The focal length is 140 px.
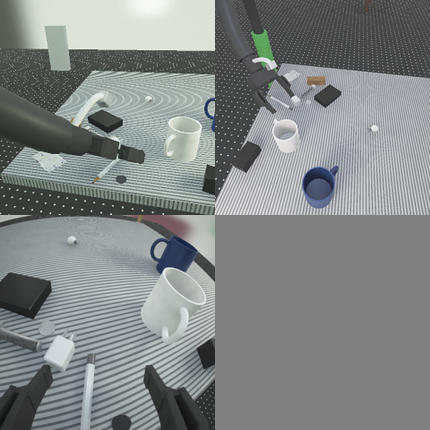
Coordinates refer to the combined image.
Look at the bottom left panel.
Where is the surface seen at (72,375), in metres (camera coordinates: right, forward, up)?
(-0.044, 0.157, -0.065)

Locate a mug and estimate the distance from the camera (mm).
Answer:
[172,304], 164 mm

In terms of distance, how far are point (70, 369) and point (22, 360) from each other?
66mm

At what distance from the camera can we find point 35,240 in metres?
0.33

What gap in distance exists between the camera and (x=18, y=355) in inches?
6.02

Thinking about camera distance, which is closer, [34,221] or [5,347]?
[5,347]

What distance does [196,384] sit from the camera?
17.6 cm

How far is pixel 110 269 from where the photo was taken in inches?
11.59

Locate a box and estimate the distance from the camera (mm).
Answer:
[20, 294], 178 mm

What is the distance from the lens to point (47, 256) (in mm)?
287

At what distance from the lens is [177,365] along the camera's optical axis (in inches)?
7.52

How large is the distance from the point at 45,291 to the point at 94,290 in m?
0.09

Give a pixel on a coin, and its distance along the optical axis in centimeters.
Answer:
(46,328), 18.2 centimeters

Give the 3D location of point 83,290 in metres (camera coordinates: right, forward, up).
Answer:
(-0.045, 0.241, 0.059)

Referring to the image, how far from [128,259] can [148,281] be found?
96 millimetres

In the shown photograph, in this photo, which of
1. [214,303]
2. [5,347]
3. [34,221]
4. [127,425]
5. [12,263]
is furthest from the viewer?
[34,221]

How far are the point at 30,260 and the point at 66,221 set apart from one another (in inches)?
14.03

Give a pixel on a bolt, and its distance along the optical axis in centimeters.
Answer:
[12,337], 14.5 centimeters

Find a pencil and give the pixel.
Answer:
(88,392)

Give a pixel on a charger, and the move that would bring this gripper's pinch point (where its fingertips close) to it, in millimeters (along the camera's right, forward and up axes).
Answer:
(61, 352), offset (-39, -2, 26)

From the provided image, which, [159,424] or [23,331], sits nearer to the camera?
[159,424]

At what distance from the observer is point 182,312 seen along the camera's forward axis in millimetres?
151

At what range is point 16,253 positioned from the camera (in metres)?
0.28
